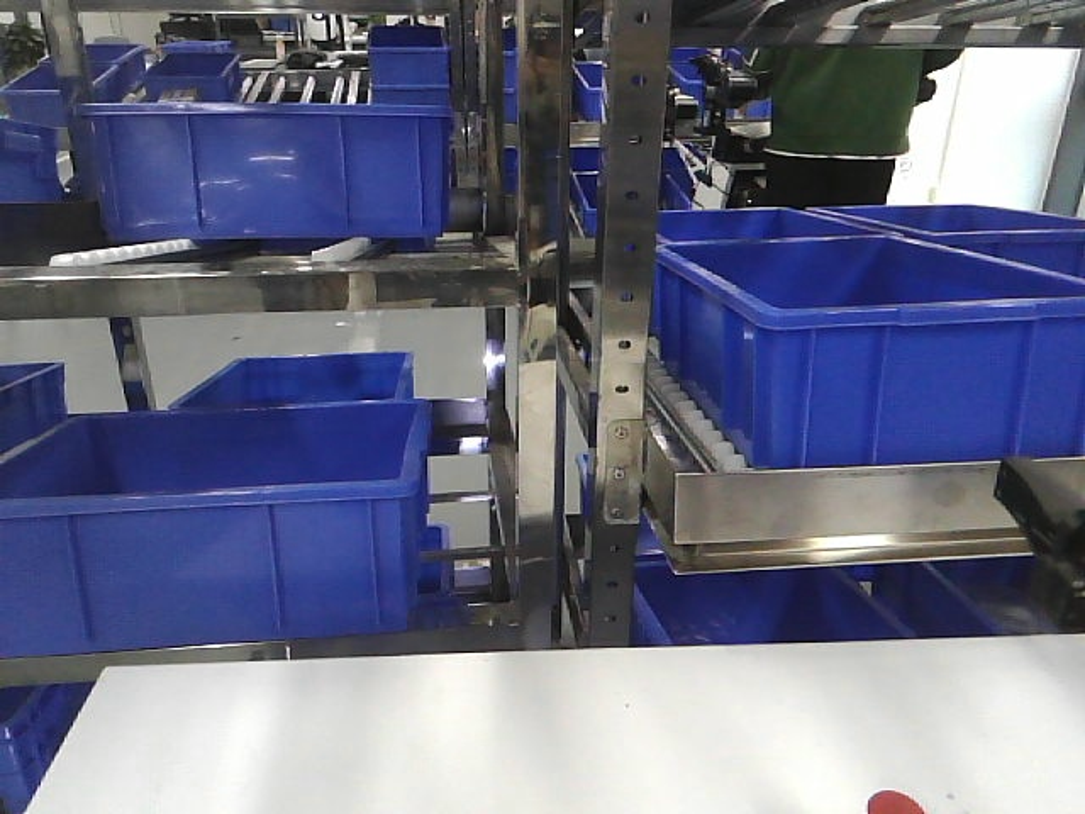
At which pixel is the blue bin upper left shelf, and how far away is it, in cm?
(231, 173), 110.5 cm
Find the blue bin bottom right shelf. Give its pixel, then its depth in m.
(943, 597), 1.316 m
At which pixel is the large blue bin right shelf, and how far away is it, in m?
(845, 346), 0.745 m
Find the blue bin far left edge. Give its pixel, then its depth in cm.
(33, 392), 141.9 cm
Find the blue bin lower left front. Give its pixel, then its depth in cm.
(150, 528), 84.0 cm
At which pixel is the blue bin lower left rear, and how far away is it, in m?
(302, 379), 1.571 m
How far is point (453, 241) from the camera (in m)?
1.460
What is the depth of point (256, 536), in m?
0.851
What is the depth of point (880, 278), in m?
1.184
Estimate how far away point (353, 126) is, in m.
1.102
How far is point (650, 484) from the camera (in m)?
0.895
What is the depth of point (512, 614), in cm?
94.0
